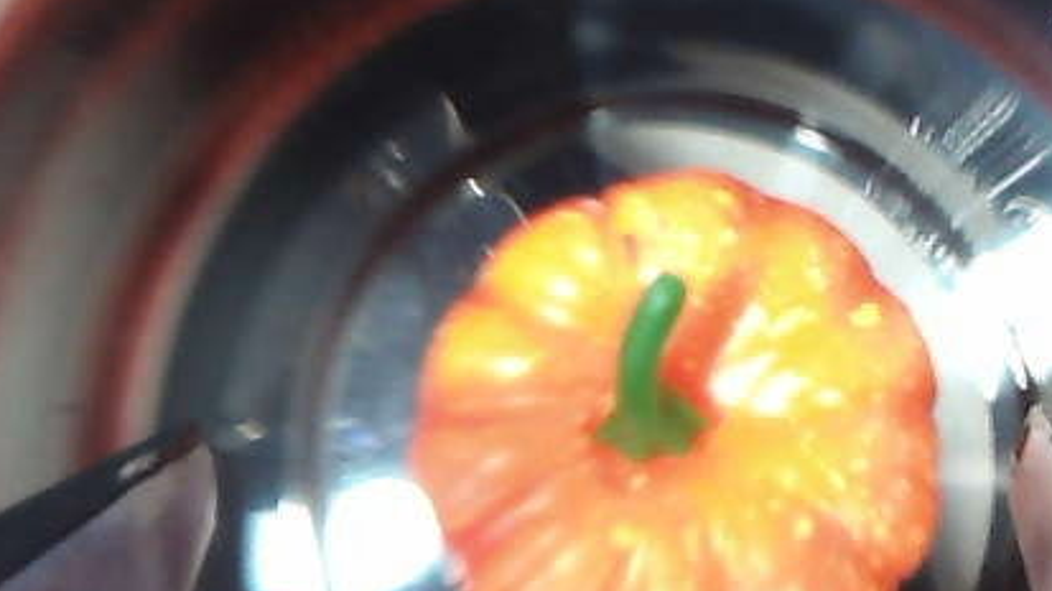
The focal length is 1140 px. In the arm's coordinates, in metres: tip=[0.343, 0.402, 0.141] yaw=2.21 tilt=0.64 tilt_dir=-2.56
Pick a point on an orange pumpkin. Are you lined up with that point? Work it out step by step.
Orange pumpkin: pixel (673, 449)
Where the gripper would land, going straight down: (611, 458)
Offset right in the image: about 0.008 m
Offset up in the image: about 0.001 m
Image right, in the arm's axes = (cos(yaw), sin(yaw)) = (cos(2.21), sin(2.21)) = (-0.597, 0.803)
Image up, in the arm's axes = (-sin(yaw), cos(yaw)) = (-0.803, -0.597)
Move = offset right * image right + offset up * image up = 0.008 * (-0.597, 0.803) + 0.001 * (-0.803, -0.597) = (-0.006, 0.006) m
New position = tip + move = (0.343, 0.402) + (-0.006, 0.006) = (0.337, 0.408) m
Distance to move = sqrt((-0.006)^2 + 0.006^2) = 0.008 m
Lined up (within 0.02 m)? 0.008 < 0.02, so yes
